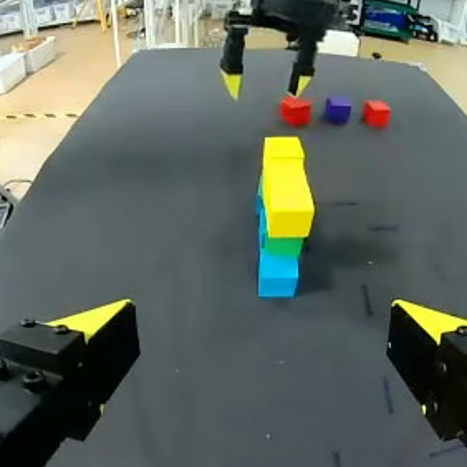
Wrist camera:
If a person described the red cube near (376,111) as being to the left of the yellow cube near (288,196) here, did they get it right?
no
If I stand where the camera is, which way do I move my hand to go from the red cube near (376,111) to the yellow cube near (288,196), left or right?
left
Plotting raw top-origin pixel (x, y) centers on a standard y-up chart, which point sits nearer the chart's top, the yellow cube near (288,196) or the purple cube near (337,111)?
the yellow cube
